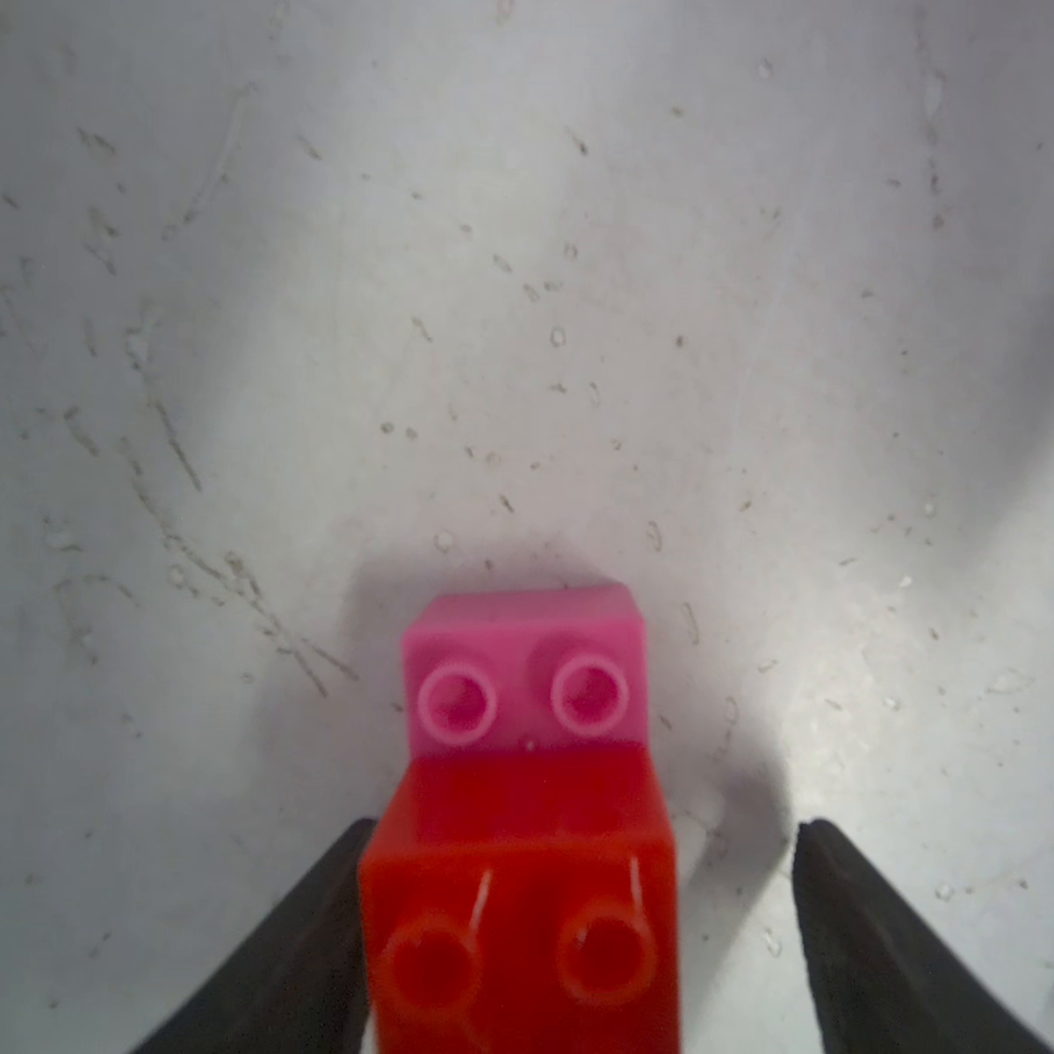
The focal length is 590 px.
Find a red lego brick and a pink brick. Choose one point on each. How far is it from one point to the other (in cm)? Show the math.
Red lego brick: pixel (517, 862), depth: about 5.8 cm
Pink brick: pixel (523, 667), depth: about 7.5 cm
Difference in the image plane: about 1.4 cm
Depth difference = 7.5 - 5.8 = 1.7 cm
Distance = sqrt(difference in the image plane^2 + depth difference^2) = sqrt(1.4^2 + 1.7^2) = 2.2 cm
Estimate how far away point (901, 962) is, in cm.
6.6
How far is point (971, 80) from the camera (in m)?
0.091
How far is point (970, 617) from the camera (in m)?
0.099
